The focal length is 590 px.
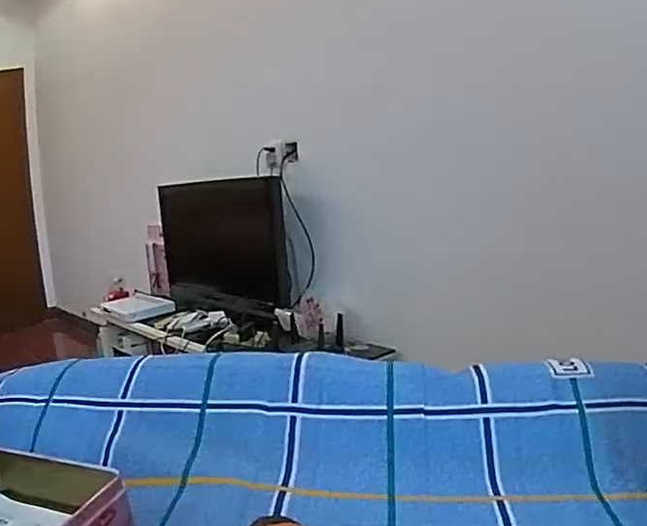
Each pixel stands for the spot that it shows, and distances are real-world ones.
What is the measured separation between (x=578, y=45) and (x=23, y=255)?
421.7 centimetres

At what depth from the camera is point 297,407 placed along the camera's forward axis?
46.3 centimetres

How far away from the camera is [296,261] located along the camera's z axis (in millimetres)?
2054

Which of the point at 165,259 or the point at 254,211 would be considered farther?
the point at 165,259

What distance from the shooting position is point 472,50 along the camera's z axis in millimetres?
1461

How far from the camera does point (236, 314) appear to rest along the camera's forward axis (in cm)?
212.9

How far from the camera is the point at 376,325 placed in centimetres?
183.2

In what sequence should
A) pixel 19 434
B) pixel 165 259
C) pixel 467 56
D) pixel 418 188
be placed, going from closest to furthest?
pixel 19 434 → pixel 467 56 → pixel 418 188 → pixel 165 259

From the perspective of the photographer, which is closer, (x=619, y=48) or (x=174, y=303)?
(x=619, y=48)

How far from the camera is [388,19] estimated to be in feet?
5.41

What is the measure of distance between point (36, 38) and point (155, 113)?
2280mm

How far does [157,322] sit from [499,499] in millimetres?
2066

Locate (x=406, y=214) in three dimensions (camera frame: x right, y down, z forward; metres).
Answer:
(0.237, -0.144, 1.694)

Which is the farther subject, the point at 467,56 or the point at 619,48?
the point at 467,56

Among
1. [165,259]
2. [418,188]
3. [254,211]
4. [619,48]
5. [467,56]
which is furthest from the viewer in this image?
[165,259]

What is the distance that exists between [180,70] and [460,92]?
4.776 feet

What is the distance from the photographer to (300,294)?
2050mm

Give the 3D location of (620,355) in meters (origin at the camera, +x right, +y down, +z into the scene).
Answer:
(0.697, 0.190, 1.253)

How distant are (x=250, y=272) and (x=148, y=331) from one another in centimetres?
48.7

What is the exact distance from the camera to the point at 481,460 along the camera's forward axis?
0.41 meters

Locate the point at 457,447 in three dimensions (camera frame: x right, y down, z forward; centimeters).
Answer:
(10.1, 13.6, 42.0)

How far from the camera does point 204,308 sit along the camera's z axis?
2.31 meters

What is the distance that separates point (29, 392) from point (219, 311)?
171.7 cm
